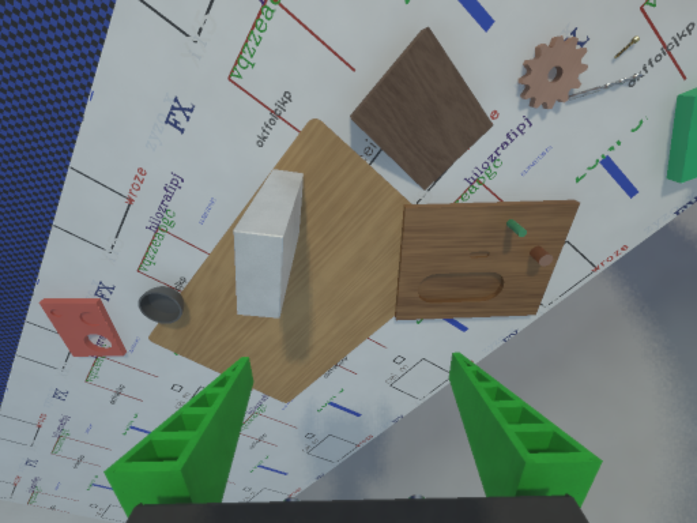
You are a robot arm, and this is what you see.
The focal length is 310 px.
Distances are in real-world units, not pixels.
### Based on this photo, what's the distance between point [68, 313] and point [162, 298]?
roughly 13.3 centimeters

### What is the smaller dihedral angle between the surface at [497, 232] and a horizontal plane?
roughly 0°

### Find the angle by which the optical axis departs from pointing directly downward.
roughly 32°

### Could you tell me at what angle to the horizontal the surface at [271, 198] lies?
roughly 90°

